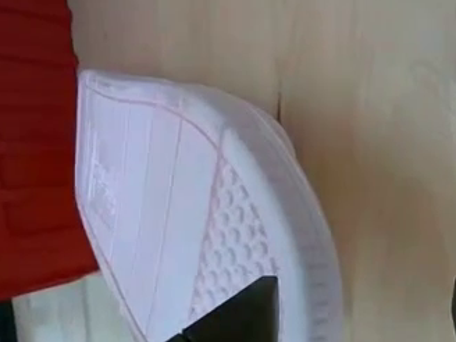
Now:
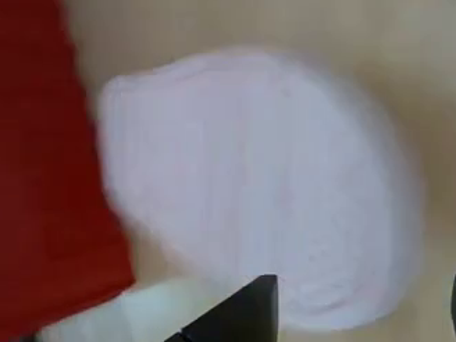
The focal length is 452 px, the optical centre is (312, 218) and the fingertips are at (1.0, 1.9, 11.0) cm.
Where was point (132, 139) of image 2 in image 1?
[93, 142]
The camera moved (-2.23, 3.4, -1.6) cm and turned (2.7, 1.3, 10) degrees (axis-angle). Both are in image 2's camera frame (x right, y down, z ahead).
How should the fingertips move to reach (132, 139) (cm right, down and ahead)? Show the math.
In image 1: (93, 142)
Lens distortion: small
With the camera's turn undone = (93, 142) rotated by (-2.7, -1.3, -10) degrees = (73, 203)
Disparity in y = 203 - 139 = 64 px
Pixels from centre = 203 - 218 = -15 px
Depth = (focal length * move down - pixels from centre * move ahead) / disparity = (452 * 3.4 - (-15) * (-1.6)) / 64 = (1536.8 - 24) / 64 = 1512.8 / 64 = 23.6 cm
Right of the camera = (x - centre x) * depth / focal length = (132 - 312) * 23.6 / 452 = -9.4 cm
Down from the camera = (y - centre y) * depth / focal length = (139 - 218) * 23.6 / 452 = -4.1 cm
From the fingertips = (right, down, depth) - fingertips = (-9.4, -4.1, 23.6) - (1.0, 1.9, 11.0) = (-10.4, -6.0, 12.6) cm
Between the fingers? no
